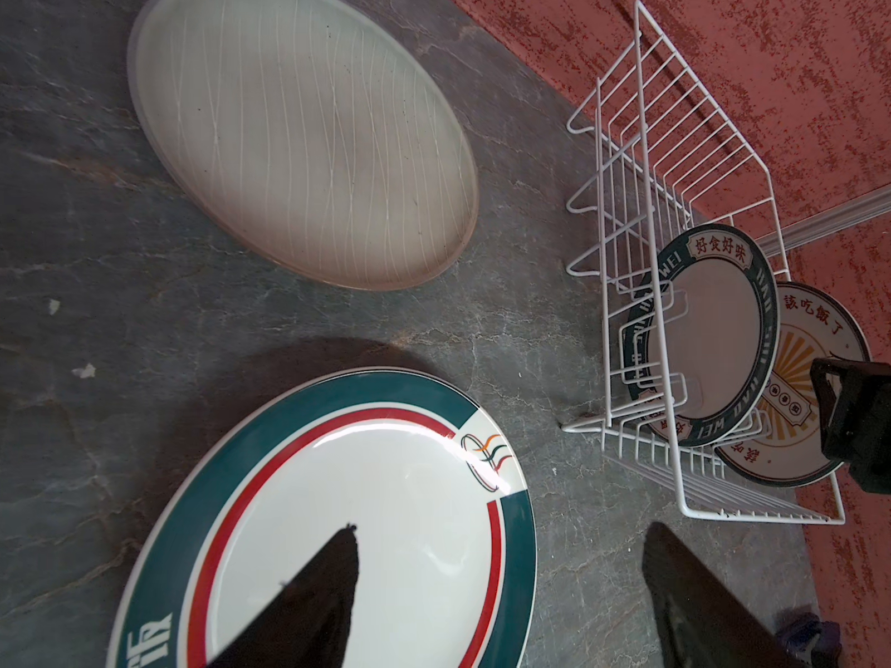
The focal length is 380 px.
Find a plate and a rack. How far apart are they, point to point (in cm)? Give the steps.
Plate: at (373, 448), depth ≈ 21.9 cm
Rack: at (681, 172), depth ≈ 61.4 cm
Offset across the image ≈ 48.0 cm
Depth offset = 61.4 - 21.9 = 39.5 cm
Straight-line distance = sqrt(offset across the image^2 + depth offset^2) = sqrt(48.0^2 + 39.5^2) = 62.2 cm
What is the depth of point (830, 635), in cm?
49.1
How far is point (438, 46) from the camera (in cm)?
35.4
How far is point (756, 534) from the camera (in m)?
0.510
